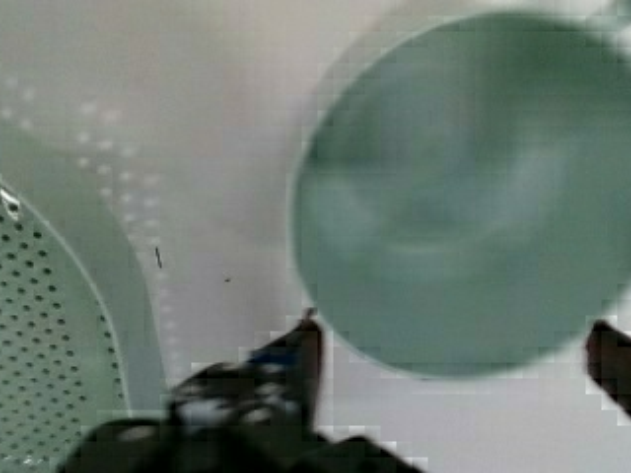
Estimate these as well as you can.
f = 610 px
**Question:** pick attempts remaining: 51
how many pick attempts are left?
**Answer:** There are 51 pick attempts left.

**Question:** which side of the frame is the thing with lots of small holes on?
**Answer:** left side

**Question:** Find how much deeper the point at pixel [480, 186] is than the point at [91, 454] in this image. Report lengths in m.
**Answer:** It's 0.160 m deeper.

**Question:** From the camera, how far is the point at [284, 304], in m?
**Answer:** I'd estimate 0.262 m.

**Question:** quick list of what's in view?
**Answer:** round green dish, green perforated strainer, dark gripper fingers, pale surface

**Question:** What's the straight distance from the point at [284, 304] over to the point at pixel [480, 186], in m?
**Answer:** I'd say 0.097 m.

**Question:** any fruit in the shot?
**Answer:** no, none visible

